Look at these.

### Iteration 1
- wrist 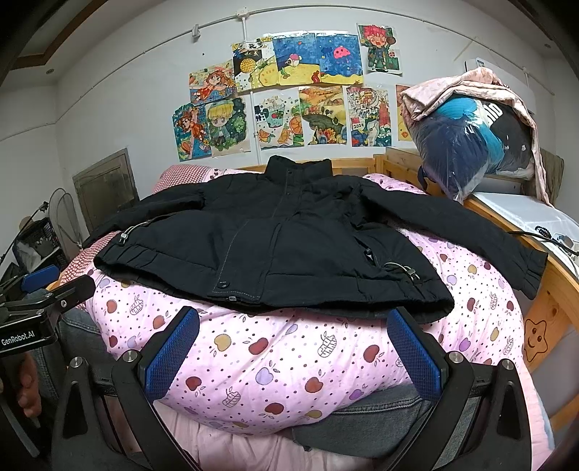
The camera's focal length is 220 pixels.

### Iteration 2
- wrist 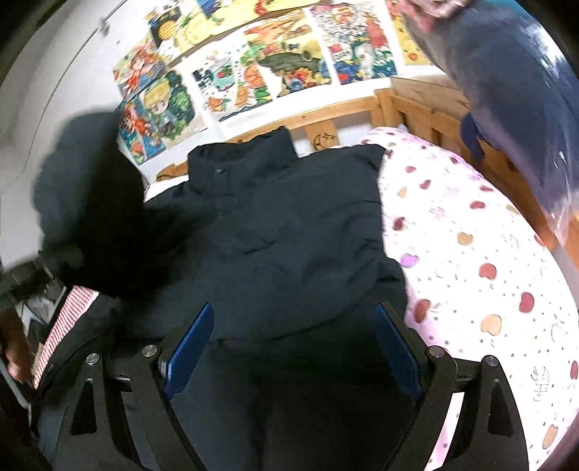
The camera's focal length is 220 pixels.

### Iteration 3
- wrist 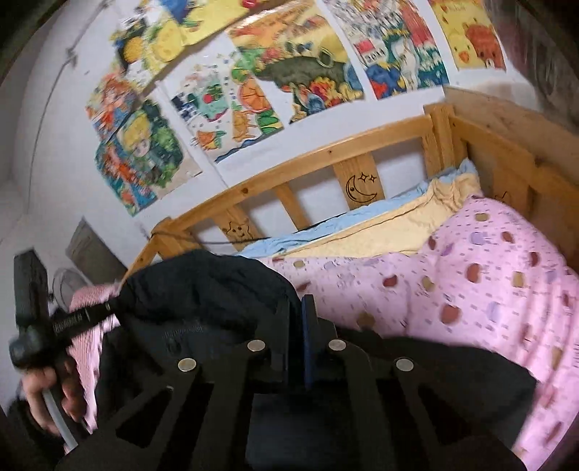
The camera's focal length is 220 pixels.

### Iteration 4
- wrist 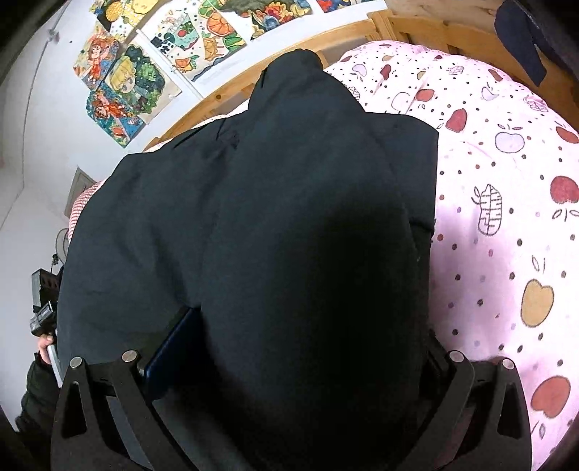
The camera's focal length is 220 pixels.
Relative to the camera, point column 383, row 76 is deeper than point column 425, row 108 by thirty-seven millimetres.
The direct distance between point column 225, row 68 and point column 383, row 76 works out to seven hundred twenty-five millimetres.
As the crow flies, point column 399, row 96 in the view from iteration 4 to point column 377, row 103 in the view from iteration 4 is nineteen millimetres.
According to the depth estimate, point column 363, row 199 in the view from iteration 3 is six hundred thirty-one millimetres from the camera.
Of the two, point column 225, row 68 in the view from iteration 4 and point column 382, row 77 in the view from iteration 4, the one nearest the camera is point column 382, row 77 in the view from iteration 4.
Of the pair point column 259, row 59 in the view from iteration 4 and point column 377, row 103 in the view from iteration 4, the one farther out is point column 259, row 59 in the view from iteration 4.
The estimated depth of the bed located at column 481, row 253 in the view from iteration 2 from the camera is one hundred fifty millimetres.
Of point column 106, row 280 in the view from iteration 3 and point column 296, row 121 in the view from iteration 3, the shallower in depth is point column 296, row 121 in the view from iteration 3.
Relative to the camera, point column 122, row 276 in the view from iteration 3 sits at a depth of one thousand two hundred sixty-one millimetres.
